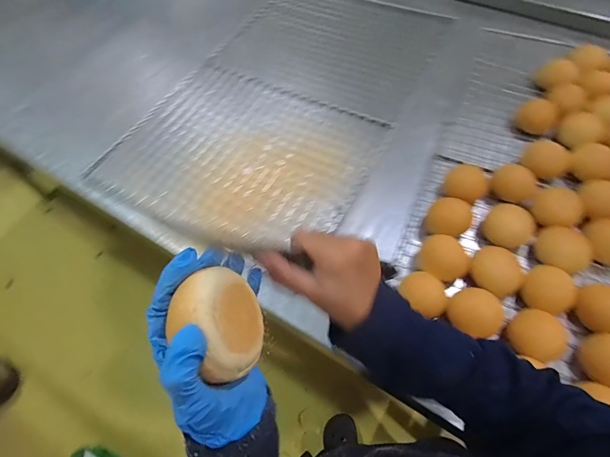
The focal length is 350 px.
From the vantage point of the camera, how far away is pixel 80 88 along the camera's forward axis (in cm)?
107.3

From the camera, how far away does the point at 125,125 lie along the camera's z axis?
1037 millimetres

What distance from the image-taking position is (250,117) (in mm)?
837

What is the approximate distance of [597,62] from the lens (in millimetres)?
837

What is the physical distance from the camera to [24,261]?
1.574m

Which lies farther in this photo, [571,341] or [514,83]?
[514,83]

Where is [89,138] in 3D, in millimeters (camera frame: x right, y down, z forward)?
(-626, -261, 1023)

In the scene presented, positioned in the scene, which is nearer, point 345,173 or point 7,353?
point 345,173

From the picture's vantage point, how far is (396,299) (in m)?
0.332

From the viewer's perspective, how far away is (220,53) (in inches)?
37.43

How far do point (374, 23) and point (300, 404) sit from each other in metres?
1.232

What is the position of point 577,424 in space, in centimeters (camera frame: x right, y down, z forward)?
(21.8, 15.6, 28.1)

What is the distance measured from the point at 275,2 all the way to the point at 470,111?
0.705m

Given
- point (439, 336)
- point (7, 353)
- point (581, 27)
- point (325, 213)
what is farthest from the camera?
point (7, 353)

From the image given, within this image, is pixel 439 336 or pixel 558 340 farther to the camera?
pixel 558 340

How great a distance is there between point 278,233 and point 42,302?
141.6cm

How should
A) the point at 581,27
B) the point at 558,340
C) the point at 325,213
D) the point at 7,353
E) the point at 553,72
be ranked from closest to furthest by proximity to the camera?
the point at 558,340, the point at 325,213, the point at 553,72, the point at 581,27, the point at 7,353

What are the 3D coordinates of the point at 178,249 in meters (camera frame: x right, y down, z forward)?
(-0.238, 0.040, 0.664)

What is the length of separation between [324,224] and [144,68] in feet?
2.821

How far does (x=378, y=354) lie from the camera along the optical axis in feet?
1.077

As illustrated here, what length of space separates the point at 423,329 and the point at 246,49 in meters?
0.893

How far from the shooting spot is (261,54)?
95.0cm

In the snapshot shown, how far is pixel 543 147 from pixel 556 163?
4.2 centimetres
